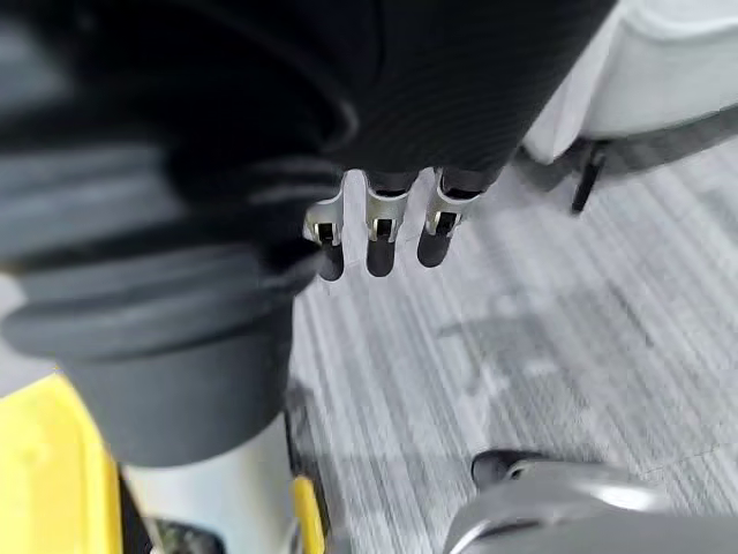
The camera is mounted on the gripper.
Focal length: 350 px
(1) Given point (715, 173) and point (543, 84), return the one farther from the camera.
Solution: point (715, 173)
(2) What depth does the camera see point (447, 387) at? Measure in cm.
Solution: 55.8 cm
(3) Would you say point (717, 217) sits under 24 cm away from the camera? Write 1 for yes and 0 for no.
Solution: 0
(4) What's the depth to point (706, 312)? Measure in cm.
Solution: 48.1 cm
